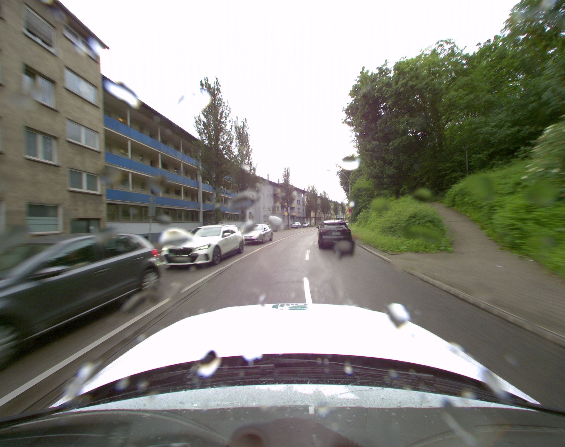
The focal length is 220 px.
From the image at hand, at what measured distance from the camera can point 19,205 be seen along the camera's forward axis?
32.4 feet

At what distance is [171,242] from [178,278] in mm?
1313

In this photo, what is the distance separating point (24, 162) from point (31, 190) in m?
1.24

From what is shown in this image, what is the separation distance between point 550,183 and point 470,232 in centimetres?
388

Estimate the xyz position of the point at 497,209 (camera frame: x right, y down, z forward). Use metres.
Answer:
(8.79, -0.59, 8.69)

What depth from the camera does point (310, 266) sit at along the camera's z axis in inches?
300

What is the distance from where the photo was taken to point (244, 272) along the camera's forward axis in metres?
6.93

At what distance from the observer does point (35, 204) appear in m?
10.5

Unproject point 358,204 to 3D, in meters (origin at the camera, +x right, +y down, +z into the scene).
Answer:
(12.81, -3.13, 36.61)

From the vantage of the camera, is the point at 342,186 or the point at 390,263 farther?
the point at 342,186

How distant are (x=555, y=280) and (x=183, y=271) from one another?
9.61m

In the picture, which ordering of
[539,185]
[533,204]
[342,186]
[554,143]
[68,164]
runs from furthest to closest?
[342,186] > [68,164] > [539,185] > [533,204] > [554,143]

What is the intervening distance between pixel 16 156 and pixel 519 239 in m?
20.2

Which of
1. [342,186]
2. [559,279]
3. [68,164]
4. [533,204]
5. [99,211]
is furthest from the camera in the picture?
[342,186]

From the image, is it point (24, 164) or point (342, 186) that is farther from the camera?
point (342, 186)

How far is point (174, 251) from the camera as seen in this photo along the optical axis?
7.54 meters

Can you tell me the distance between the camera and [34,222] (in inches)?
416

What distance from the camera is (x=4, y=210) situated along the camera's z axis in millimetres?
9415

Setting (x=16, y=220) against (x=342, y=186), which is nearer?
(x=16, y=220)

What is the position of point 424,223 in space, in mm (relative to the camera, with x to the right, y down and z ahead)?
(6586, 6, 9964)

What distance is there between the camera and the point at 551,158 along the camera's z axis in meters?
6.73

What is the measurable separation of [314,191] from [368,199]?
4262 cm

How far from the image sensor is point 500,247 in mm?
8322
